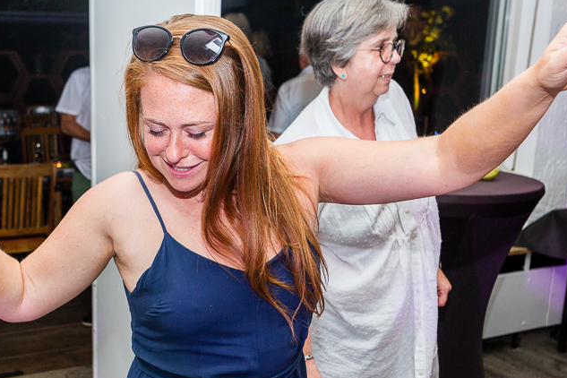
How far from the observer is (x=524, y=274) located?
158 inches

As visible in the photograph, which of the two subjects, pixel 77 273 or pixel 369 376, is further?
pixel 369 376

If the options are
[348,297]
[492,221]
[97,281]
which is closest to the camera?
[348,297]

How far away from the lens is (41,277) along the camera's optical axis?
1.13m

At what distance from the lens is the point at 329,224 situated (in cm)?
177

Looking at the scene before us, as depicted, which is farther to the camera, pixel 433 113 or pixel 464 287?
pixel 433 113

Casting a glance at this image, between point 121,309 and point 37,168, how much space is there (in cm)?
188

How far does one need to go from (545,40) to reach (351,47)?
2.45 m

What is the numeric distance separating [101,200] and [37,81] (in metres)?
9.10

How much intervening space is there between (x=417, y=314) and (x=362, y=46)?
71cm

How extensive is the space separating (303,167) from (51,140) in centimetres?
532

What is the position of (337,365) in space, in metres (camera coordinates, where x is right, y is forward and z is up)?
(0.14, 1.85, -0.46)

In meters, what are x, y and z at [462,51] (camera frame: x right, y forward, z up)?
(1.07, 4.39, 0.82)

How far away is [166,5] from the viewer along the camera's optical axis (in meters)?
2.24

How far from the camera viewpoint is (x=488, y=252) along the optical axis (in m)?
2.23

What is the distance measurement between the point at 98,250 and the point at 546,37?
11.1 feet

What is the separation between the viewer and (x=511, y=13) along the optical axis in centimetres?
399

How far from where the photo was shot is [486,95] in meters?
4.15

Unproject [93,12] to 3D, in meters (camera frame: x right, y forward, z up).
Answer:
(-0.74, 2.78, 0.69)

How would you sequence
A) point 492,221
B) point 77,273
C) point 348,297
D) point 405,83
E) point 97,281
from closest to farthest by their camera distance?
point 77,273 → point 348,297 → point 492,221 → point 97,281 → point 405,83

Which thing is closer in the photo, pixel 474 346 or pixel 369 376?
pixel 369 376

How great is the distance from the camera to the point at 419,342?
1.89m

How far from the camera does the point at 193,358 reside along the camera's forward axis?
113 centimetres
